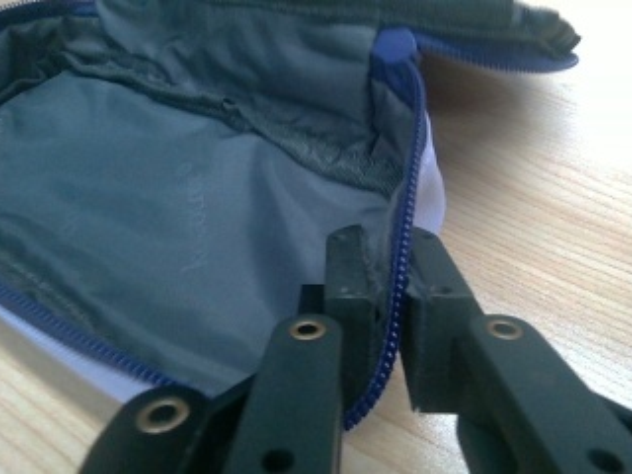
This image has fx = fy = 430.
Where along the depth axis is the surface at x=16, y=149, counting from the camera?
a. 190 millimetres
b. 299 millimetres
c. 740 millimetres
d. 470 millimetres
a.
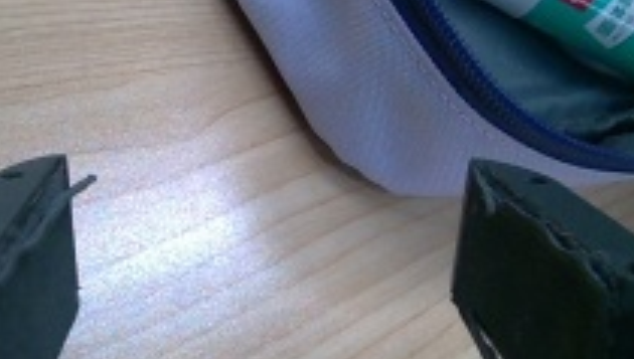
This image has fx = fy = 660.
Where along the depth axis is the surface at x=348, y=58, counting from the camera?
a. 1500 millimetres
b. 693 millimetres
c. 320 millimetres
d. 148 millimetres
d.
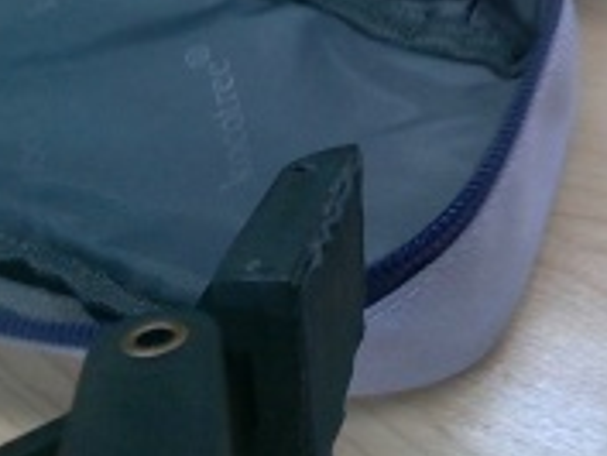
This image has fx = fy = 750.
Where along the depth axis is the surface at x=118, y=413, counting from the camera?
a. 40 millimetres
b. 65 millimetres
b.
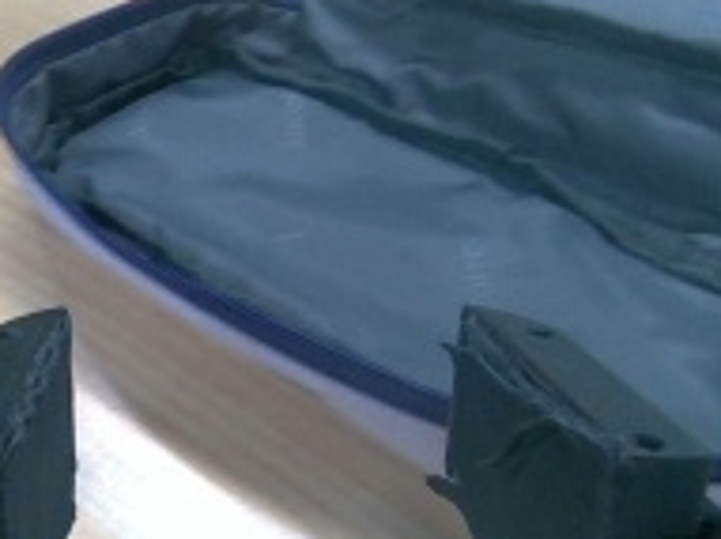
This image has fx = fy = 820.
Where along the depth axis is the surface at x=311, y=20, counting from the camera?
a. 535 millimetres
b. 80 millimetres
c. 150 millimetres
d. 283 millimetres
d.
